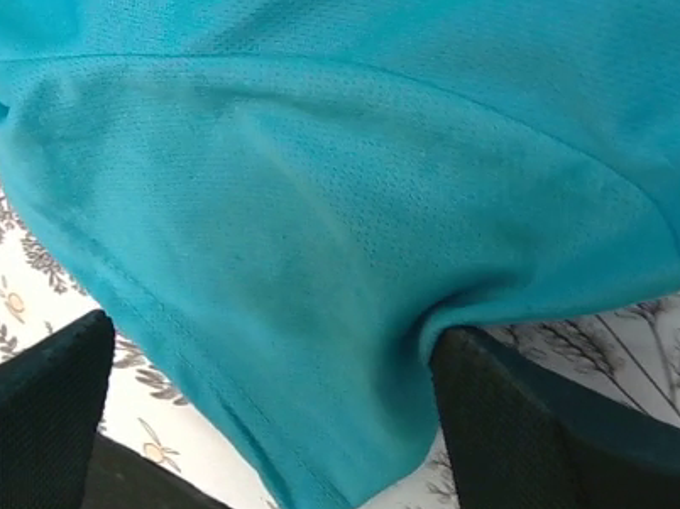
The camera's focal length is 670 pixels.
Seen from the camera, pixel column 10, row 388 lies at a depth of 94 mm.
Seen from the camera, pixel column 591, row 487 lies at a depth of 77 mm.
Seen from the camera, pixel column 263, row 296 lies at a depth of 161 mm.
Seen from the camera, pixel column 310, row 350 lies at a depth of 163 mm.
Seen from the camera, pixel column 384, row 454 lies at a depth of 166 mm.
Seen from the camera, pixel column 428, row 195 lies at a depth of 135 mm.
